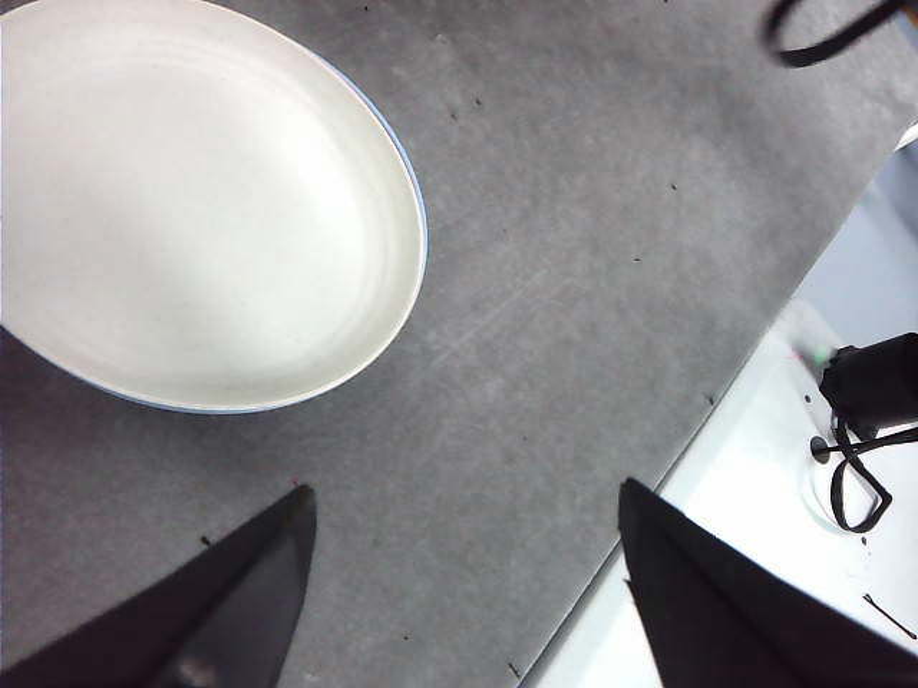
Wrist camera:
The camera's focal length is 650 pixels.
State the lateral offset of the white plate near (215, 232) with respect to the gripper tips. Roughly is fine.
left: 5 inches
How far in the gripper's pointing direction does the white plate near (215, 232) lie beyond the fingertips? Roughly is fine.
8 inches
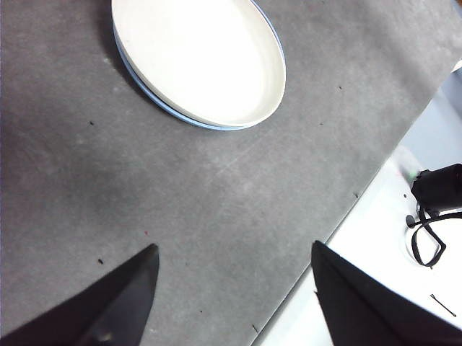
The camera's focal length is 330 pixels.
How far in the gripper's pointing direction does the white plate near (207, 55) lie beyond the fingertips? Roughly is fine.
12 inches
